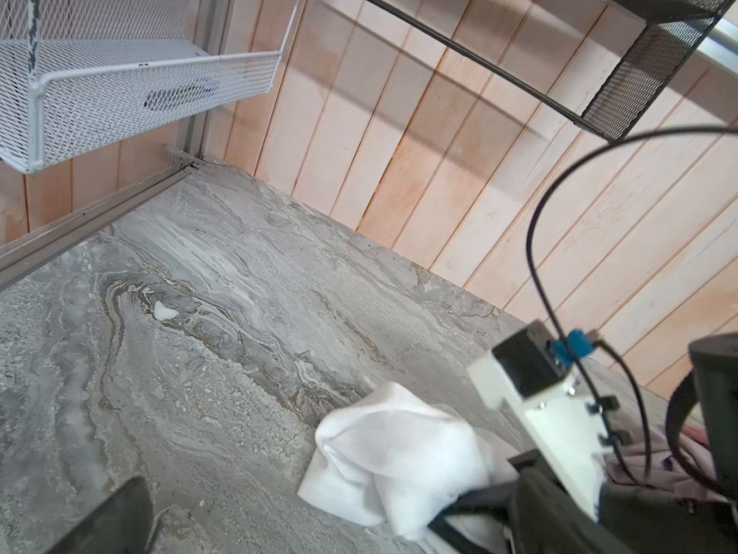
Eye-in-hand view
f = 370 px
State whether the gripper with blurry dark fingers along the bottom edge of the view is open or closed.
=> Open
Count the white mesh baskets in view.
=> One
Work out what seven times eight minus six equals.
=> Seven times eight minus six equals fifty.
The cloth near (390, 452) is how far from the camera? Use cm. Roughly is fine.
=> 23 cm
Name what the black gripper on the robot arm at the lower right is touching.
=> A crumpled white cloth
